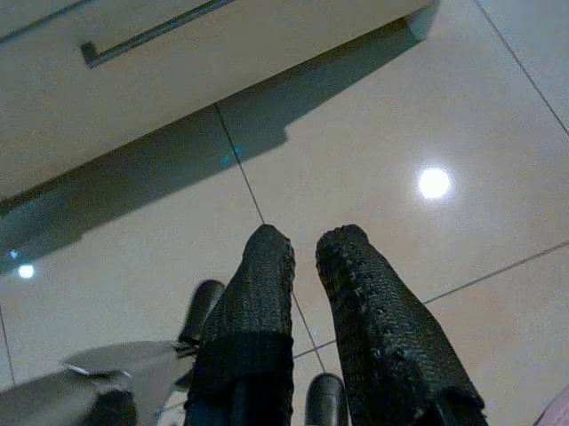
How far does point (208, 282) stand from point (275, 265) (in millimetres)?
601

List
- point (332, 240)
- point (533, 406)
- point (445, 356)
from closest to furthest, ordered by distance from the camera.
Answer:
point (445, 356) < point (332, 240) < point (533, 406)

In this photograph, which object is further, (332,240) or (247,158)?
(247,158)

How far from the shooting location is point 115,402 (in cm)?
31.3

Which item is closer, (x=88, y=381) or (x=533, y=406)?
(x=88, y=381)

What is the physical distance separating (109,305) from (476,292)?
26.20 inches

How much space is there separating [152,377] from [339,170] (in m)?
0.458

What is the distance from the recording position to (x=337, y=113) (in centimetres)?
69.0

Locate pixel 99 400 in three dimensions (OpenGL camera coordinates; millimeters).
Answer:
(-153, -159, -299)

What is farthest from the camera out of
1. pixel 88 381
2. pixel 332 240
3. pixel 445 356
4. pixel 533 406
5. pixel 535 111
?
pixel 535 111

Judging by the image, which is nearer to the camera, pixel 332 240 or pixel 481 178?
pixel 332 240

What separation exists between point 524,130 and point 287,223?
0.470 metres

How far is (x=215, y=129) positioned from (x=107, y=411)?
0.536m

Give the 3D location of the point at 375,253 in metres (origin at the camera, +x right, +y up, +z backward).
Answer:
(0.022, -0.010, -0.084)

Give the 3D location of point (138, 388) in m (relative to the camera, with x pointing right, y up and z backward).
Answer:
(-0.136, -0.169, -0.340)

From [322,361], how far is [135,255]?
0.400m

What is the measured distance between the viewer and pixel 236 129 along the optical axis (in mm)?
712

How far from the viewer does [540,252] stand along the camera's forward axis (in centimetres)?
60.8

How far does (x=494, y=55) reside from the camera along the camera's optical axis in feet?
2.223

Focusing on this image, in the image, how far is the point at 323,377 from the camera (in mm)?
602

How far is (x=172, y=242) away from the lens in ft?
2.244

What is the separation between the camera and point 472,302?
60.8 cm

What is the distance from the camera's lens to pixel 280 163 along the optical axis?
0.685m
